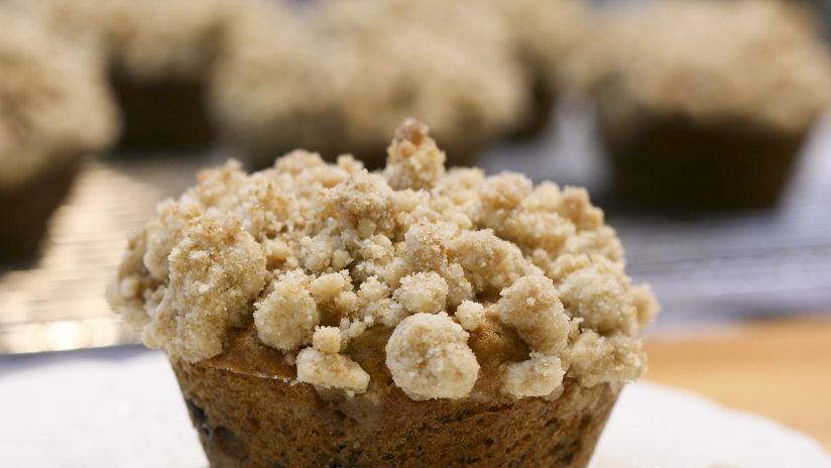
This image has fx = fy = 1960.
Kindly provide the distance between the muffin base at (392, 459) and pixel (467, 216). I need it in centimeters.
about 3.9 cm
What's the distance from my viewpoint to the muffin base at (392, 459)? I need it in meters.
about 0.295 m
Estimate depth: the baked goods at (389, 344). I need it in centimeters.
about 27.8 cm
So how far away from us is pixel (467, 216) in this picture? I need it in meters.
about 0.302 m
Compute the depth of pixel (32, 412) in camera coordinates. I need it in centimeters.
about 35.0 cm
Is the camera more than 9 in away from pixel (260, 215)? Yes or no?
yes
